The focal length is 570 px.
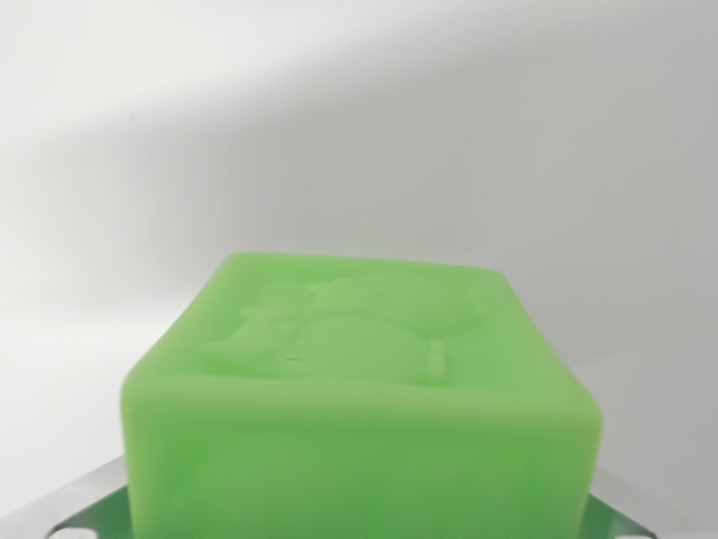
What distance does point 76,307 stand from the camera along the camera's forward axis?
142 mm

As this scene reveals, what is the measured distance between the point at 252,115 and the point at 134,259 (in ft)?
0.15

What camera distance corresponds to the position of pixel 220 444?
0.07m

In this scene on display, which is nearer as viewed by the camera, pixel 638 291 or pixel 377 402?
pixel 377 402

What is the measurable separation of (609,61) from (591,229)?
3.7cm

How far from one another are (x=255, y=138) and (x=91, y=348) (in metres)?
0.07

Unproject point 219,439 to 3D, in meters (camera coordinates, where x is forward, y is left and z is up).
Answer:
(0.067, 0.017, -0.020)

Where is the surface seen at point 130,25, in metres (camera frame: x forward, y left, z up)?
(0.122, 0.051, 0.053)

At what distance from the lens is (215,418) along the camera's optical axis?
66mm

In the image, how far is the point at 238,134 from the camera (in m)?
0.13

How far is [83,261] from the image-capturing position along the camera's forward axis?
0.14 m

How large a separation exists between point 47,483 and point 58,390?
1.18 inches

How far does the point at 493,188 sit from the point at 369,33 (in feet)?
0.14

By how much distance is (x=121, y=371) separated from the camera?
147 millimetres

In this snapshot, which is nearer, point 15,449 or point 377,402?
point 377,402

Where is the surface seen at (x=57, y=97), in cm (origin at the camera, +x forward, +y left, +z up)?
(12.7, 6.9, 3.9)

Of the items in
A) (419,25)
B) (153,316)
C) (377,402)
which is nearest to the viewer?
(377,402)

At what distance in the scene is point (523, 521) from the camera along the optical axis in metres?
0.07

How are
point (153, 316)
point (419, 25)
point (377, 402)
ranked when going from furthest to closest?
point (153, 316) > point (419, 25) > point (377, 402)

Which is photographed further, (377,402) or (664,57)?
(664,57)

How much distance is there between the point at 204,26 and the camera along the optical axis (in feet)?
0.40

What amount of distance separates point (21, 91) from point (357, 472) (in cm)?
11.4

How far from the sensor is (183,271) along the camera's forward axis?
0.14m
